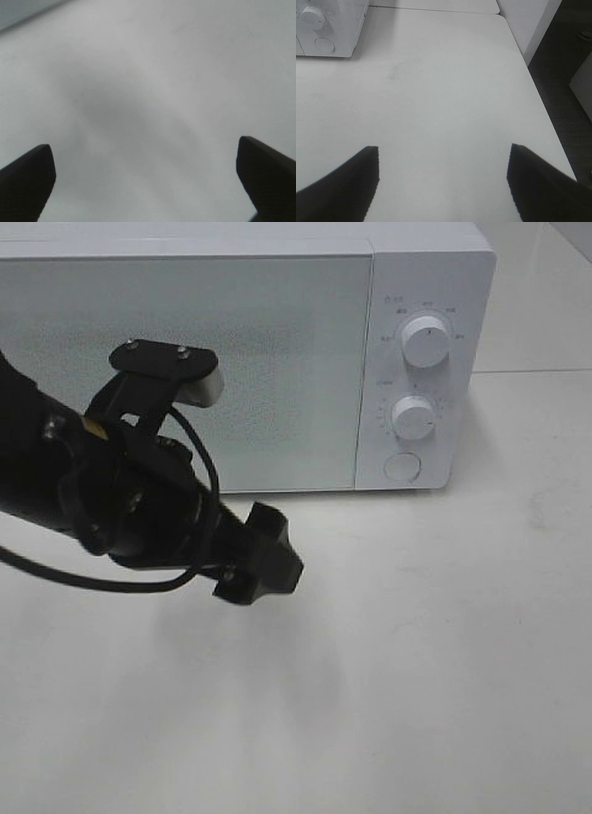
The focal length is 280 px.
Input: Estimate depth: the microwave at column 328, row 27. Use cm.
Output: 46.6 centimetres
Input: Where does the microwave at column 328, row 27 sit, left or right, with respect to the gripper?
Output: left
Input: vertical offset of the microwave at column 328, row 27 from the tool axis in the gripper frame in cm?
Output: up 2.0 centimetres
